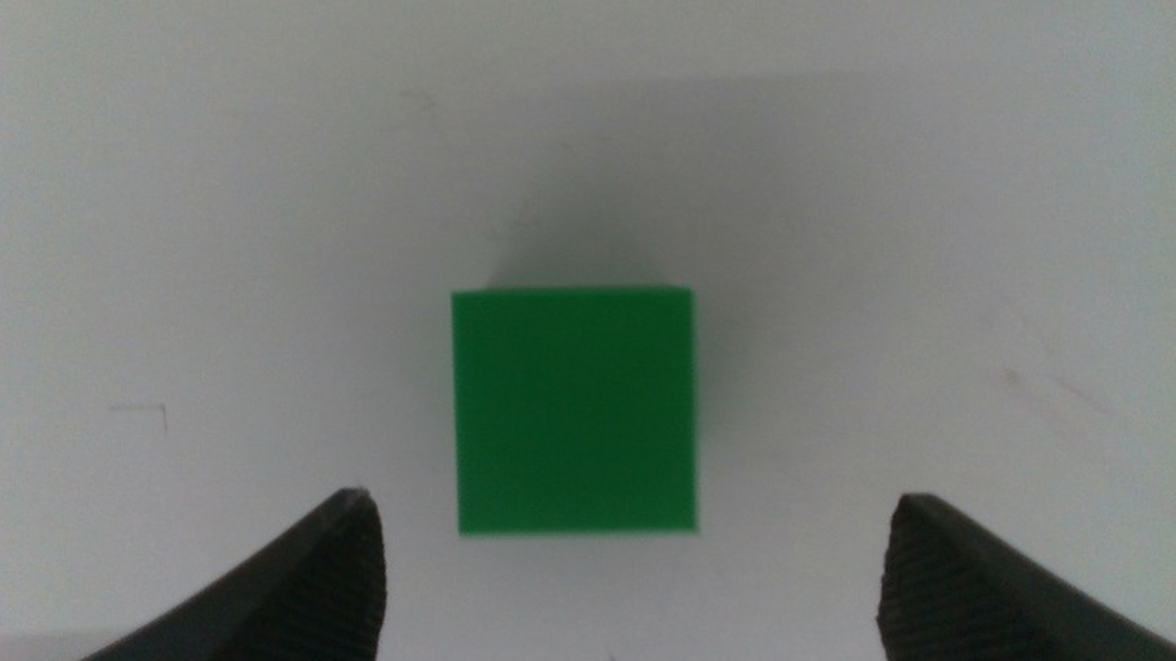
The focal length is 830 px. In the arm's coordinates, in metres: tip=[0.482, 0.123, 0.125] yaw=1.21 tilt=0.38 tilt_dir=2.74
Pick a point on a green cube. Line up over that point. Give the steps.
Green cube: pixel (574, 357)
Spot straight below the gripper: (610, 494)
Error right in the image ~ -0.008 m
Error up in the image ~ 0.029 m
Image right, in the arm's axes = (cos(yaw), sin(yaw)) = (cos(1.21), sin(1.21)) = (0.353, 0.936)
Image up, in the arm's axes = (-sin(yaw), cos(yaw)) = (-0.936, 0.353)
Move = error right * image right + error up * image up = -0.008 * (0.353, 0.936) + 0.029 * (-0.936, 0.353) = (-0.030, 0.003) m
New position = tip + move = (0.482, 0.123) + (-0.030, 0.003) = (0.452, 0.126) m
Length of the move = sqrt((-0.030)**2 + 0.003**2) = 0.030 m
Lined up before the move (within 0.02 m)? 0.030 >= 0.02, so no
